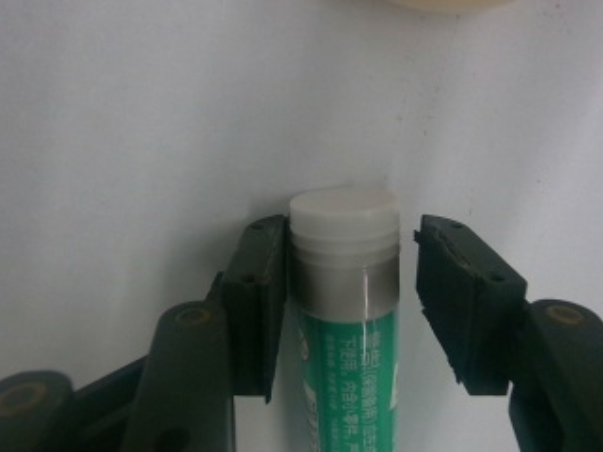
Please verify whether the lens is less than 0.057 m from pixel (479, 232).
No

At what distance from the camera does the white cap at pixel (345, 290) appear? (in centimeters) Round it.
8 cm

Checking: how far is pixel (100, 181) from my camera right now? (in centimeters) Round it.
9 cm

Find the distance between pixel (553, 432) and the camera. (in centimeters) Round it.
6 cm

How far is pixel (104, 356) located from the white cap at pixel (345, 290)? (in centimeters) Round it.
6 cm

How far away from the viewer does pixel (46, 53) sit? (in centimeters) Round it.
8 cm

